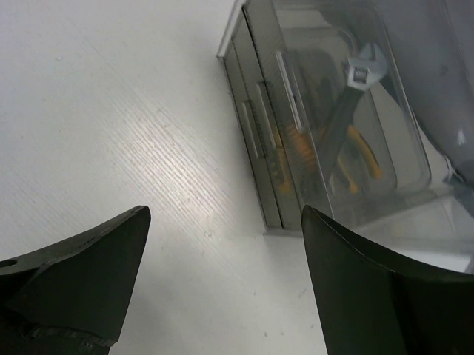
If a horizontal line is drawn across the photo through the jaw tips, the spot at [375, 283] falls below it.
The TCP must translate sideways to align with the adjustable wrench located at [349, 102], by 0.121 m right.
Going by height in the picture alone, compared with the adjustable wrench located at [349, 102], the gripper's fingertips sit lower.
